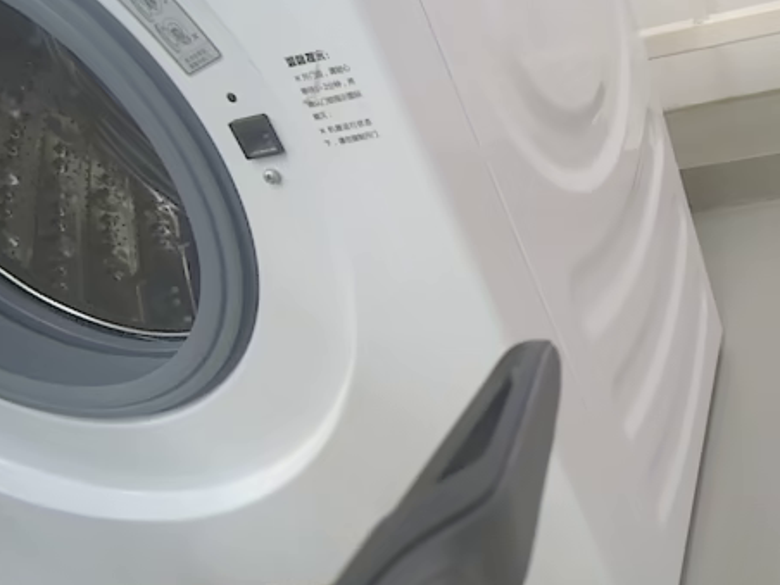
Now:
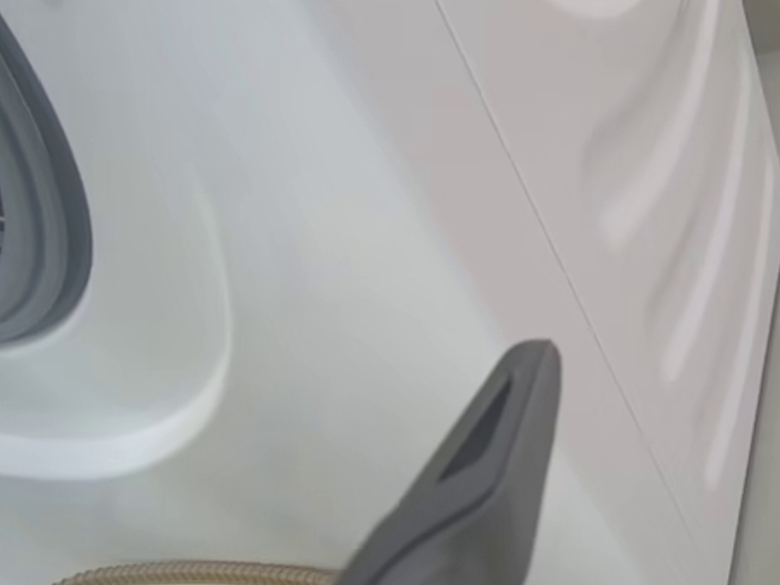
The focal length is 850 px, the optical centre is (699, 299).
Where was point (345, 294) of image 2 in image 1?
[431, 358]
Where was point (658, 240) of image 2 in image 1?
[622, 339]
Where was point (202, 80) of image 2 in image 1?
[370, 230]
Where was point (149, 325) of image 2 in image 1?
[276, 393]
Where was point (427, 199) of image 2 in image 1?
[490, 296]
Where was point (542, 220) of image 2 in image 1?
[550, 315]
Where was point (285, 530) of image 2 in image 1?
[348, 554]
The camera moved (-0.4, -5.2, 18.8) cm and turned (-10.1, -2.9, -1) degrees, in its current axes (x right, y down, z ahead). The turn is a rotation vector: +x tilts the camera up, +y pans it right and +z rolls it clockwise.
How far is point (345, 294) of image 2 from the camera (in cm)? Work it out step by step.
In image 1: (431, 358)
Lens distortion: small
With the camera's turn undone = (431, 358) rotated by (10.1, 2.9, 1) degrees = (477, 204)
Parallax in x = 477 - 345 = 132 px
Pixels from centre = 477 - 699 = -222 px
Depth = (focal length * move right - pixels from centre * move ahead) / parallax = (850 * (-0.4) - (-222) * 18.8) / 132 = (-340 - (-4173.6)) / 132 = 3833.6 / 132 = 29.0 cm
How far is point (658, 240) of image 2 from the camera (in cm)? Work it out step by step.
In image 1: (622, 339)
Lens distortion: small
With the camera's turn undone = (622, 339) rotated by (10.1, 2.9, 1) degrees = (666, 188)
Parallax in y = 188 - 240 = -52 px
Pixels from centre = 188 - 299 = -111 px
Depth = (focal length * move down - pixels from centre * move ahead) / parallax = (850 * (-5.2) - (-111) * 18.8) / (-52) = (-4420 - (-2086.8)) / (-52) = -2333.2 / (-52) = 44.9 cm
